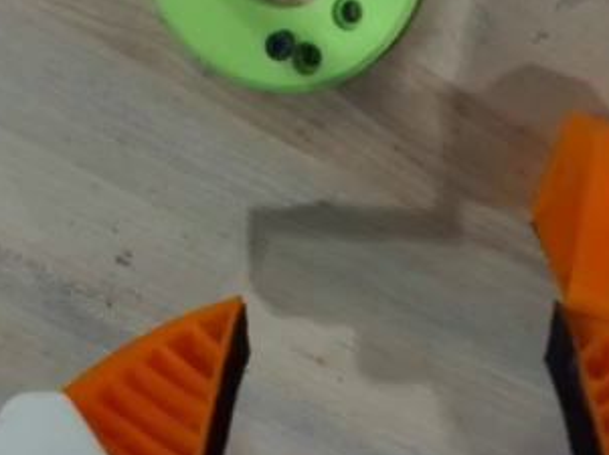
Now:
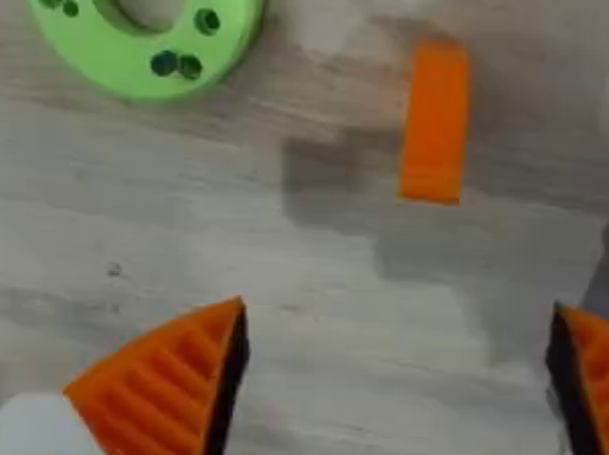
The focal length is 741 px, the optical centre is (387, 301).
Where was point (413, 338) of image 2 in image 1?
[443, 430]
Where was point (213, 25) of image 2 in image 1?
[351, 18]
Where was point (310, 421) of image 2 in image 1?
out of view
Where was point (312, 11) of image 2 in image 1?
[465, 37]
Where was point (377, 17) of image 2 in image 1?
[536, 68]
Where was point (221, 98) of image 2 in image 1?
[322, 101]
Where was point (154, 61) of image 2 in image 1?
[271, 40]
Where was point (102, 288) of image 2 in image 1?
[101, 273]
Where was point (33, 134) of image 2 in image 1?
[79, 72]
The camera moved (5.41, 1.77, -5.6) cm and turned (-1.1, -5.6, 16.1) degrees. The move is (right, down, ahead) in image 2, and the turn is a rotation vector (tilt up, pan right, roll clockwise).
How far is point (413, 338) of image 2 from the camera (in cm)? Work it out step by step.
Match in image 1: (443, 430)
Lens distortion: small
With the camera's turn undone = (443, 430) rotated by (1.1, 5.6, -16.1) degrees = (548, 386)
Shift in x = 548 − 413 = 135 px
Pixels from centre = 548 − 387 = 161 px
Depth = (focal length × move right − pixels from centre × move ahead) / shift = (741 × 5.41 − 161 × (-5.6)) / 135 = (4008.81 − (-901.6)) / 135 = 4910.41 / 135 = 36.4 cm
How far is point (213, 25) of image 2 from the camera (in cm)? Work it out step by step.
Match in image 1: (351, 18)
Lens distortion: small
With the camera's turn undone = (351, 18) rotated by (1.1, 5.6, -16.1) degrees = (343, 14)
Shift in x = 343 − 213 = 130 px
Pixels from centre = 343 − 387 = -44 px
Depth = (focal length × move right − pixels from centre × move ahead) / shift = (741 × 5.41 − (-44) × (-5.6)) / 130 = (4008.81 − 246.4) / 130 = 3762.41 / 130 = 28.9 cm
